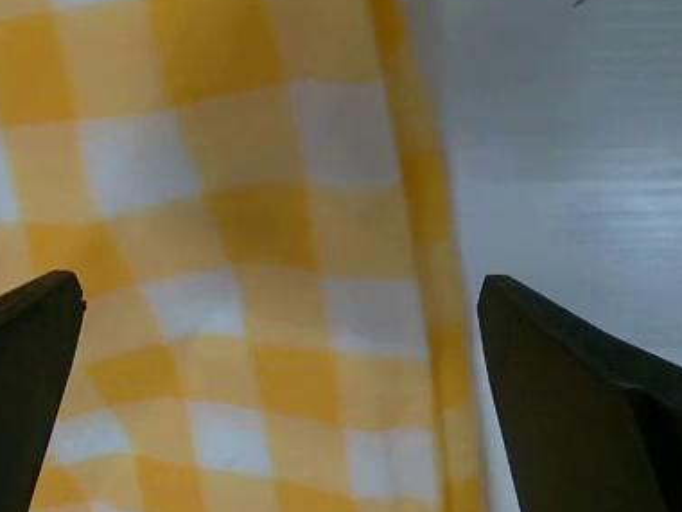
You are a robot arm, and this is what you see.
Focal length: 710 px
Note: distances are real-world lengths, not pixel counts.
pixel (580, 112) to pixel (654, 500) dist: 95 mm.
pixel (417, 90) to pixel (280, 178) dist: 41 mm.
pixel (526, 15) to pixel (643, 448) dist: 94 mm.
